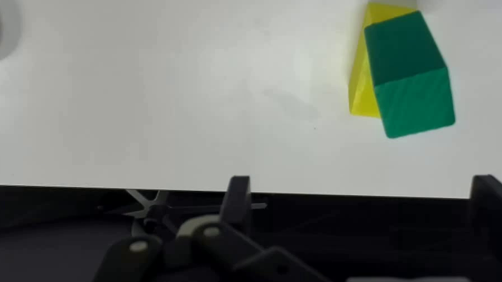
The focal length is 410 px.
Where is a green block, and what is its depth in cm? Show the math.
Position in the image: (409, 71)
Edges: (373, 82), (445, 65)
Apparent span = √((445 - 373)² + (82 - 65)²) = 74 px
Physical span ≈ 2.8 cm
Depth = focal length × physical span / apparent span = 410 × 2.8 / 74 = 15.5 cm
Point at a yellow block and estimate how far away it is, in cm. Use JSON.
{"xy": [379, 11], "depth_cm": 22.6}
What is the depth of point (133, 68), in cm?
27.5
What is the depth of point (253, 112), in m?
0.289
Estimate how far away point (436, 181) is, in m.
0.314
